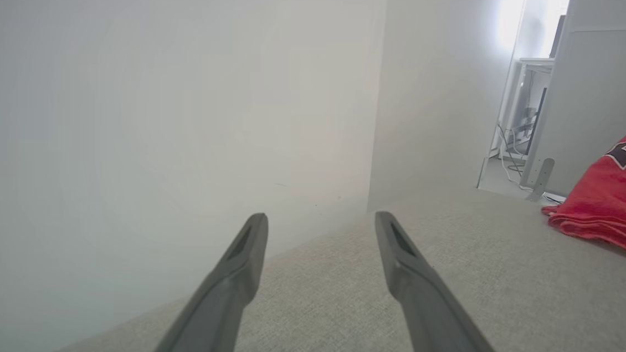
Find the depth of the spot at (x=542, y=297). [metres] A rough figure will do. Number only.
0.22
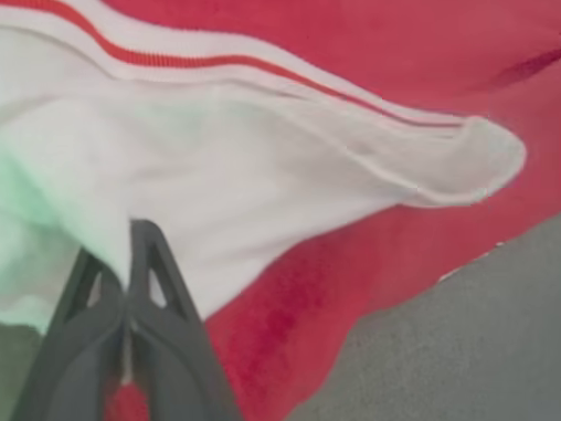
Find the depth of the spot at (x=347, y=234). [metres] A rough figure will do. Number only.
0.20
